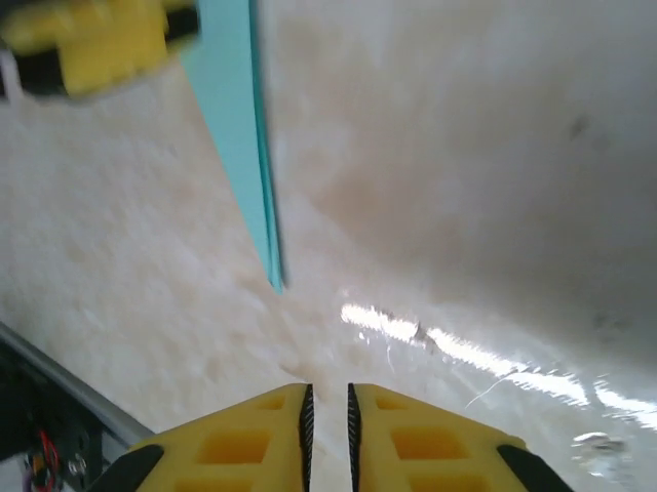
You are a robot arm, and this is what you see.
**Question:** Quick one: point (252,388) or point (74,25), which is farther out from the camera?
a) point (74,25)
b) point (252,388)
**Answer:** b

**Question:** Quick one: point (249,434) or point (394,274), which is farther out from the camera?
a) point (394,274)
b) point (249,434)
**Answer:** a

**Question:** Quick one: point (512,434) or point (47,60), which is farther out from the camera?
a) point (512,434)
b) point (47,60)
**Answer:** b

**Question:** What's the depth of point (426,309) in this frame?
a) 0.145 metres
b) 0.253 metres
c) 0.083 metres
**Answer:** a

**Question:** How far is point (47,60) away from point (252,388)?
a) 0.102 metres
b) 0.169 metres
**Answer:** b

